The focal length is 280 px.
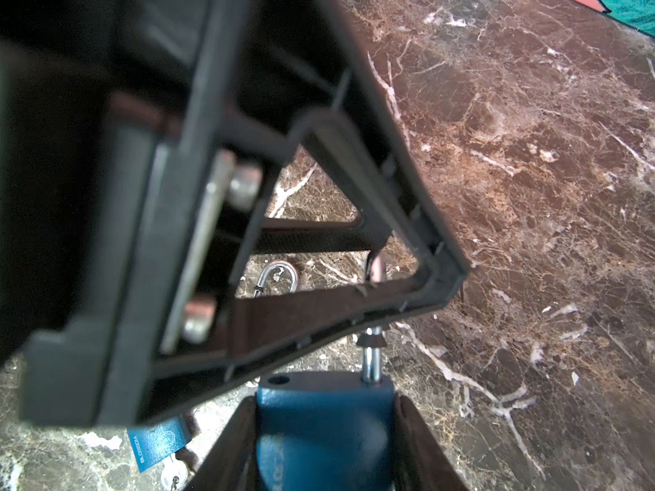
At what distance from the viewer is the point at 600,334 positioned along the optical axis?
0.218 metres

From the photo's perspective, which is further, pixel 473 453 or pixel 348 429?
pixel 473 453

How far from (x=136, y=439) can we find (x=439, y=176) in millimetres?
310

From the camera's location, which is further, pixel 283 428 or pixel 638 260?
pixel 638 260

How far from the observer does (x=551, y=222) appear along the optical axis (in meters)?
0.241

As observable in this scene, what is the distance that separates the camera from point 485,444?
0.200 meters

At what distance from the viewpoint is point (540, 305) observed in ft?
0.735

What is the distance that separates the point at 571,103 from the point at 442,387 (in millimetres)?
276

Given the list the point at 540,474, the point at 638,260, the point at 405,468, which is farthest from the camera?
the point at 638,260

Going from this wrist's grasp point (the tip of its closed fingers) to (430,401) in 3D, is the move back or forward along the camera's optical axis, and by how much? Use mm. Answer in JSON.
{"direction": "forward", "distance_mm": 114}

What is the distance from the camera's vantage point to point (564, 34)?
0.290 metres

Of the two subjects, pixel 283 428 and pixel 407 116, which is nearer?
pixel 283 428

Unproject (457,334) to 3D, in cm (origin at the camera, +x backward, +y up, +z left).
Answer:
(-21.9, -6.6, -10.3)

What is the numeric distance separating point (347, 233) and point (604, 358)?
0.248 meters

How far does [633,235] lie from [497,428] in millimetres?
192

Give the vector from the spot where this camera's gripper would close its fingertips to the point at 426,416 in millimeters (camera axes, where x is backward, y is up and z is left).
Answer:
(-112, -67, -77)

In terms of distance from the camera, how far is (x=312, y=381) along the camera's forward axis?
3.41 inches

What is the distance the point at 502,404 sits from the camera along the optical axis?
0.206 m

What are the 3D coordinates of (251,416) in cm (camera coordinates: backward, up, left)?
(-7.7, -4.6, 2.2)

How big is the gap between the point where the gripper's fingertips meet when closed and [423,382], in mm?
148

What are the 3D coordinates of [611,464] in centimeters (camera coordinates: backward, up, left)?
(-19.6, -14.7, -20.4)

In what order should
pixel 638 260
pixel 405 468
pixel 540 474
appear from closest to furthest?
pixel 405 468, pixel 540 474, pixel 638 260

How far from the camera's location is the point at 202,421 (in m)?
0.204

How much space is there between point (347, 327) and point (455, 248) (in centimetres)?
3.2

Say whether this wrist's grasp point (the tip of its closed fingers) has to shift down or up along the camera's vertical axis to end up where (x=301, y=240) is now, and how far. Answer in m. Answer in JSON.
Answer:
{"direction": "up", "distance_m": 0.055}

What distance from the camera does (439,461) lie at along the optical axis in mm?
62

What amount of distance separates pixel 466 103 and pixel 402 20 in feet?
0.366
